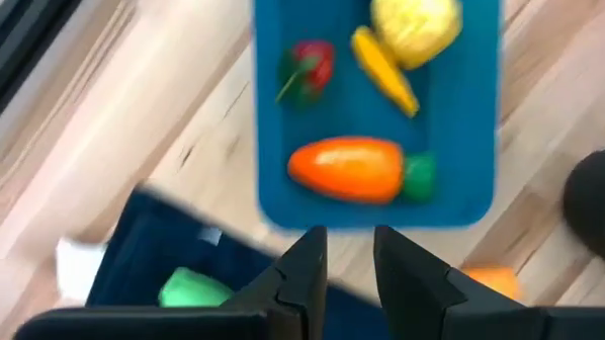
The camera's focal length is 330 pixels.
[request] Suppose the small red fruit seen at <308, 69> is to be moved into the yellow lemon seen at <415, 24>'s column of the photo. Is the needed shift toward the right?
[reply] Yes.
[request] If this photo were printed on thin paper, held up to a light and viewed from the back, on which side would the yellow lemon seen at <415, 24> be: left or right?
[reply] Left.
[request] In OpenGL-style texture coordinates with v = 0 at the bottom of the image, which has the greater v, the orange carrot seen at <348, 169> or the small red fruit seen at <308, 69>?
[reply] The small red fruit.
